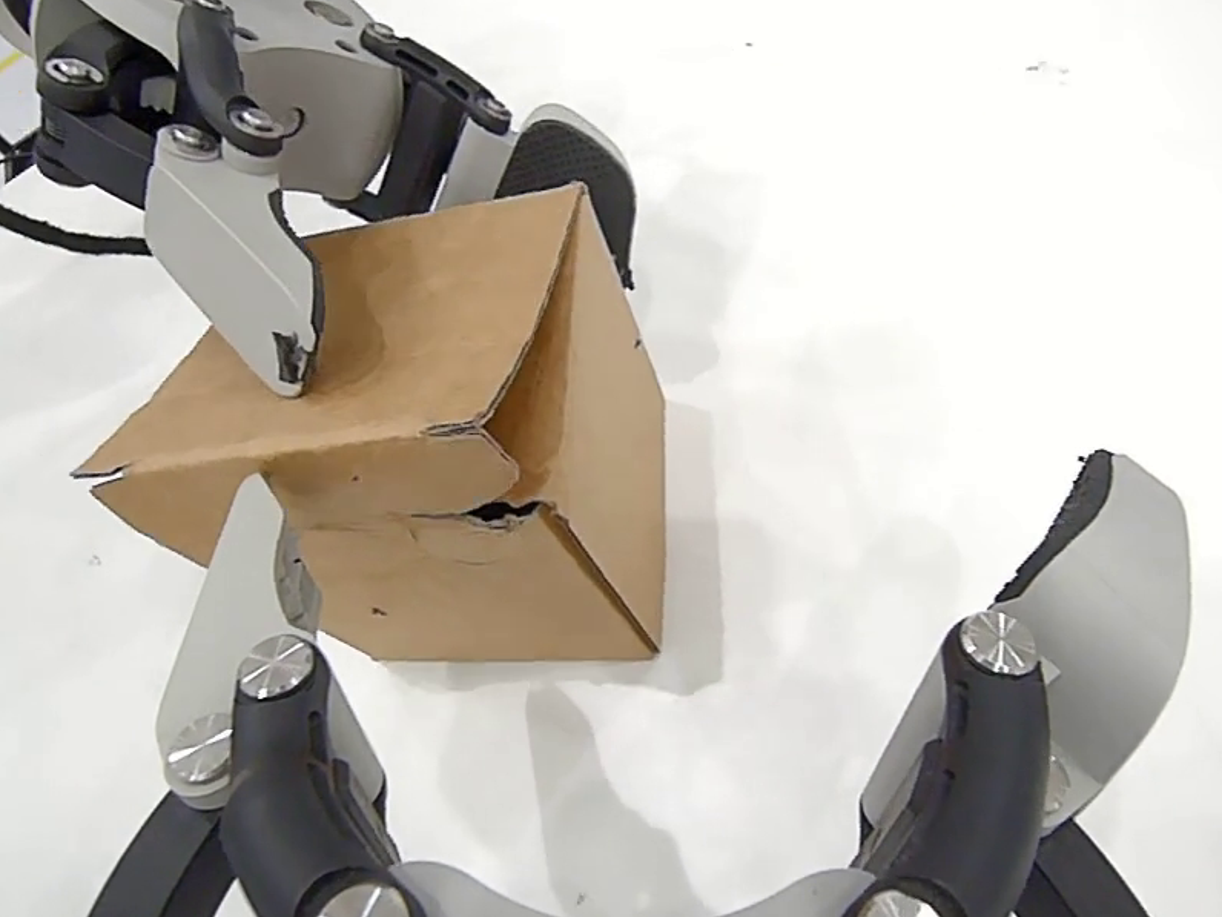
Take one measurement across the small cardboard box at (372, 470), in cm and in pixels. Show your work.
Physical span ≈ 10.6 cm
Endpoints: (372, 226), (372, 655)
Span in pixels = 655 − 226 = 429 px
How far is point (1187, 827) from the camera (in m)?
0.139
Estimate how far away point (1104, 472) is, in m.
0.087
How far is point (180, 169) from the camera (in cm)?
13.1
